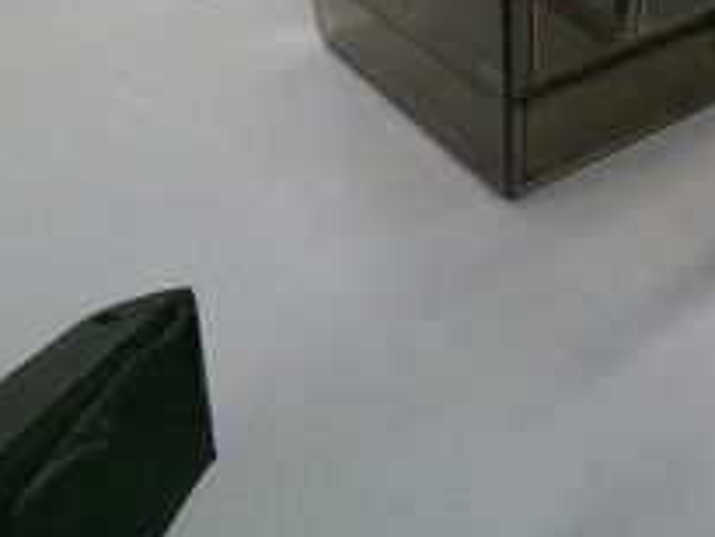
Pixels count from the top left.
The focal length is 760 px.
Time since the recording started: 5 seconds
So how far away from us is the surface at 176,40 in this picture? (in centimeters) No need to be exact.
34

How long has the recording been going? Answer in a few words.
5 seconds

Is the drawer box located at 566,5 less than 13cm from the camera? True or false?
false

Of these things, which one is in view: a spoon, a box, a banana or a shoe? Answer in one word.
Box

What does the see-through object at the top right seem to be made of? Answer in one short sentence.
It seems to be made of tinted, transparent plastic.

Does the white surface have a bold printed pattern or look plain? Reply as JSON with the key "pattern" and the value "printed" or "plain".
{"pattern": "plain"}

